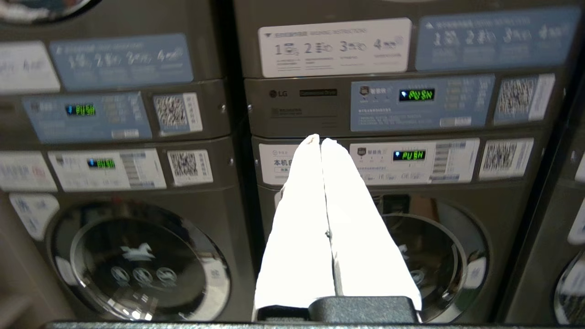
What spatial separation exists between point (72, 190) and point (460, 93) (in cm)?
94.9

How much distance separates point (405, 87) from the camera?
59.7 centimetres

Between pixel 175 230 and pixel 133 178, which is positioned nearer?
pixel 133 178

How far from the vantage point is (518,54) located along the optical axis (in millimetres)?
566

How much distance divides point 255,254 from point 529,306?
0.80 m

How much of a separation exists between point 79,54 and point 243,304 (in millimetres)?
808

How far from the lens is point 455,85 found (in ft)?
1.94

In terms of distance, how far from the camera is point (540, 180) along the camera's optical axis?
28.78 inches

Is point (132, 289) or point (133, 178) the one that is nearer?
point (133, 178)

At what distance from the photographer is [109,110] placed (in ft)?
2.18

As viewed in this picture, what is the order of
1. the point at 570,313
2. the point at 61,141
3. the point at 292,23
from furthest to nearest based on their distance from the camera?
1. the point at 570,313
2. the point at 61,141
3. the point at 292,23

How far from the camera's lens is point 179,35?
597mm

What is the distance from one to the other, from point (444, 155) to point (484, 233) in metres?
0.27

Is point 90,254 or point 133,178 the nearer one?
point 133,178

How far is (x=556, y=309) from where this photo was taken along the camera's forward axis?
82.5 centimetres

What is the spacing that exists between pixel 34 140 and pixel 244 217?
0.54 metres

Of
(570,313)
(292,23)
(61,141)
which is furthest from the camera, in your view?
(570,313)

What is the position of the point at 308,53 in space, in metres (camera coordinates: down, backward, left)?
(-0.223, -0.586, -0.029)

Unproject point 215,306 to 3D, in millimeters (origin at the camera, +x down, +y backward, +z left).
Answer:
(445, -950, 248)

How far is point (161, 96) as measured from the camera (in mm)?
650

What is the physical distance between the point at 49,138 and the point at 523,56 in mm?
1037

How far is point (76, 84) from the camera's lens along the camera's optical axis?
2.104 feet

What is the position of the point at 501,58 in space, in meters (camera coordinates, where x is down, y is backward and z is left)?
(-0.208, -0.569, -0.397)
